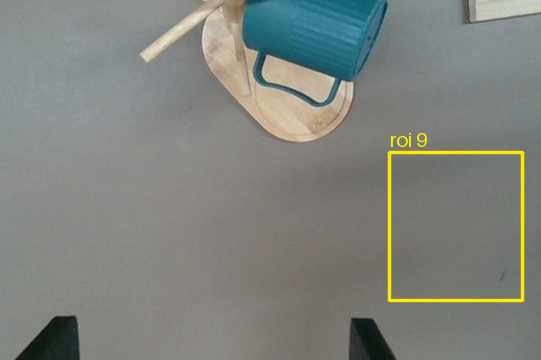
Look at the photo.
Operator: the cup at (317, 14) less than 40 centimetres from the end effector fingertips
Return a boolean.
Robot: true
